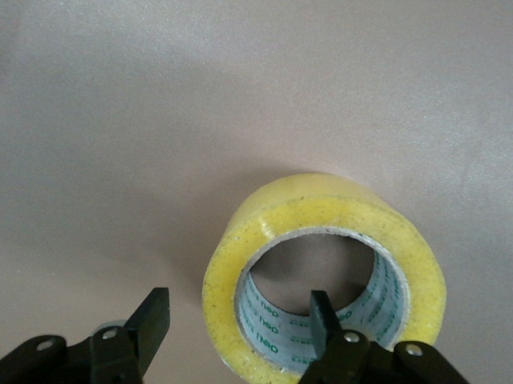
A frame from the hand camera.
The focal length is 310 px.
The tape at x=260, y=340 is the target. How far do I shift sideways and vertically to align in cm?
Answer:
right by 1.1 cm and down by 1.4 cm
please estimate depth for the tape at x=260, y=340
I need it in cm.
Answer:
about 16.2 cm
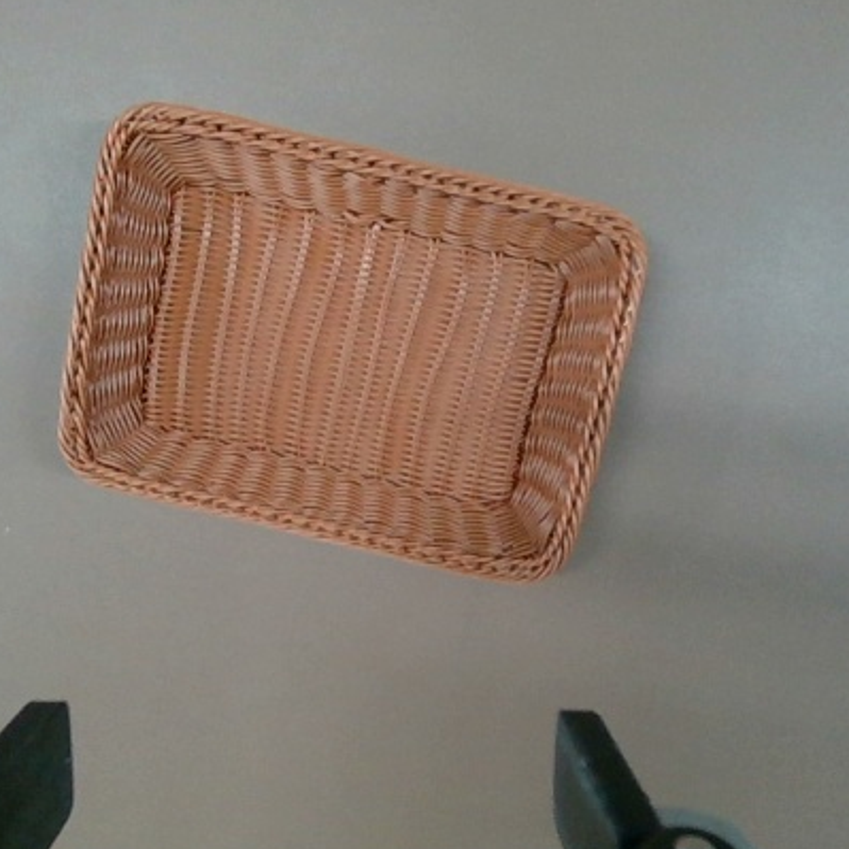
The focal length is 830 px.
please estimate depth for the brown basket at x=343, y=343
I need it in cm.
Answer:
about 57.5 cm
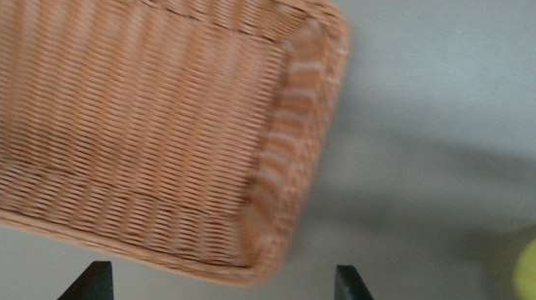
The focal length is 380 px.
please estimate depth for the brown basket at x=135, y=90
I need it in cm.
Answer:
about 34.2 cm
